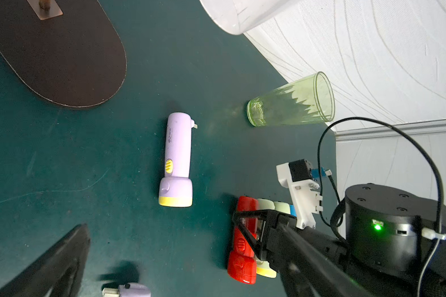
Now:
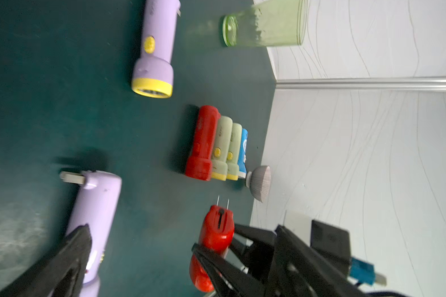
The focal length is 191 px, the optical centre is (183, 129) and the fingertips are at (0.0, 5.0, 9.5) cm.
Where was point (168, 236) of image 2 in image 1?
out of view
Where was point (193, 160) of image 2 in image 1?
[234, 257]
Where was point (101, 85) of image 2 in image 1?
[134, 206]
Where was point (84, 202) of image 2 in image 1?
out of view
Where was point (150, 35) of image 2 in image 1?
[169, 158]
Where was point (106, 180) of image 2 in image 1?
out of view
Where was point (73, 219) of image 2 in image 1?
out of view
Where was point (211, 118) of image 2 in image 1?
[246, 208]
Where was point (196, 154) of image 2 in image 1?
[236, 251]
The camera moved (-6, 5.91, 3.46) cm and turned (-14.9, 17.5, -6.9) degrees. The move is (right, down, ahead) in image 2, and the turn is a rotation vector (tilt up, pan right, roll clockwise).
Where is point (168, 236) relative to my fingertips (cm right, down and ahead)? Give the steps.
Match in image 1: out of view, so can't triangulate
Estimated depth ≈ 32.1 cm
Right of the camera ≈ -2.4 cm
Down from the camera ≈ 16.8 cm
From the fingertips = (right, down, depth) − fingertips = (-2.4, 16.8, 32.1) − (0.0, 5.0, 9.5) = (-2.4, 11.8, 22.6) cm
Between the fingers? no
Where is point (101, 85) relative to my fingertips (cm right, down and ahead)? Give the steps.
Match in image 1: (134, 206)
Lens distortion: small, but non-square pixels can throw off triangulation
Estimated depth ≈ 19.5 cm
Right of the camera ≈ -8.3 cm
Down from the camera ≈ -4.2 cm
From the fingertips = (right, down, depth) − fingertips = (-8.3, -4.2, 19.5) − (0.0, 5.0, 9.5) = (-8.3, -9.2, 10.0) cm
Between the fingers? no
